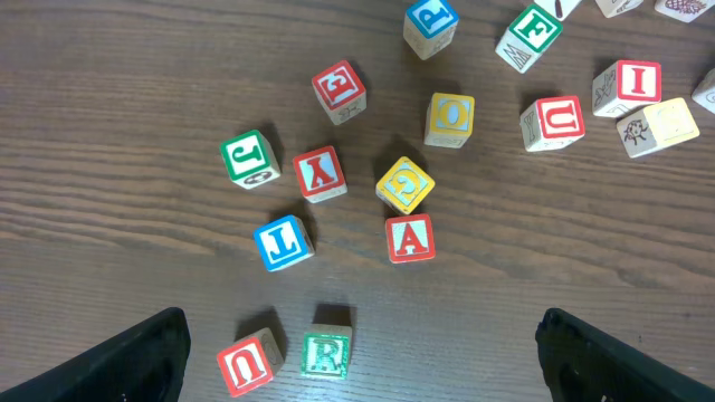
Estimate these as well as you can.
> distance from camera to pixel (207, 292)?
Looks like 27.1 cm.
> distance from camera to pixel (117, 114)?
Looks like 29.5 cm.
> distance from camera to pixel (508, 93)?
Looks like 28.6 cm.
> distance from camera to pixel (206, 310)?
Looks like 26.9 cm.
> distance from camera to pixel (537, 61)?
Looks like 28.9 cm.
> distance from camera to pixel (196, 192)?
Looks like 28.3 cm.
